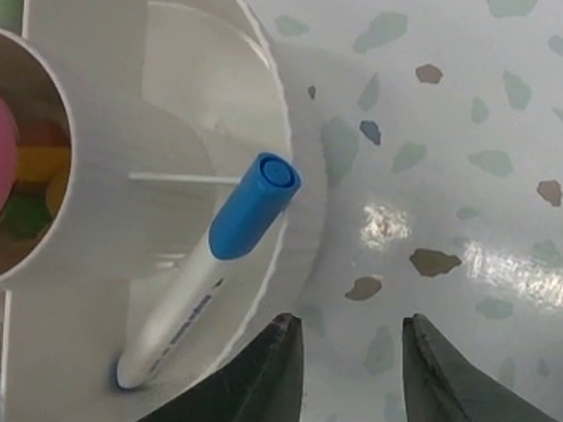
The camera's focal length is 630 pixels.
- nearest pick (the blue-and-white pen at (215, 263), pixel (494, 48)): blue-and-white pen at (215, 263)
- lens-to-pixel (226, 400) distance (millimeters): 90
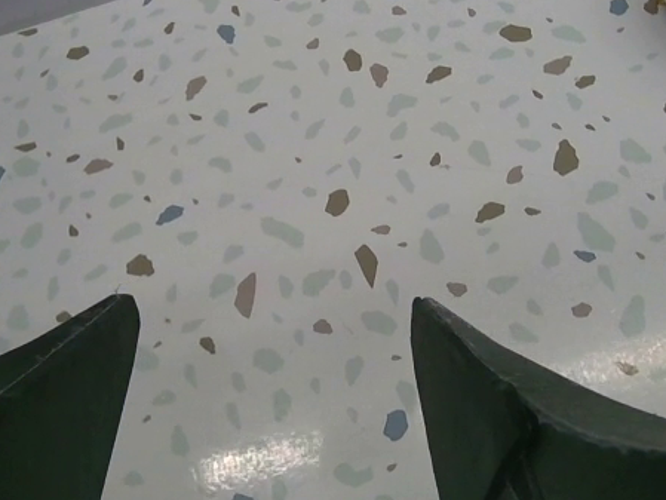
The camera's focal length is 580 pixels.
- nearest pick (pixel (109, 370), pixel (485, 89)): pixel (109, 370)
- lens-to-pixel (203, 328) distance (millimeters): 341
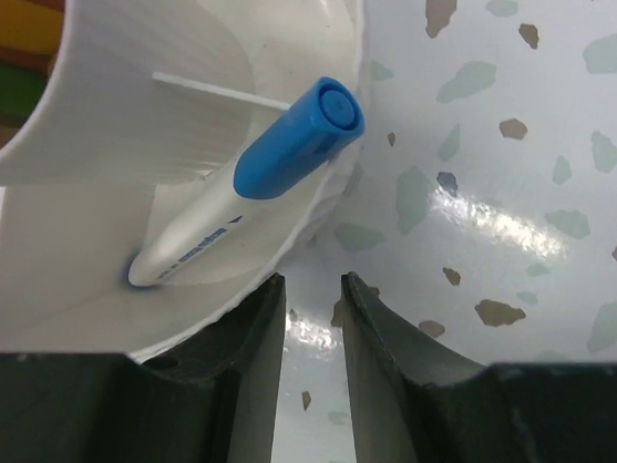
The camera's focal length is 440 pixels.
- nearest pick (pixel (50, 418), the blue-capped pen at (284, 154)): pixel (50, 418)
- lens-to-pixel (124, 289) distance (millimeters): 162
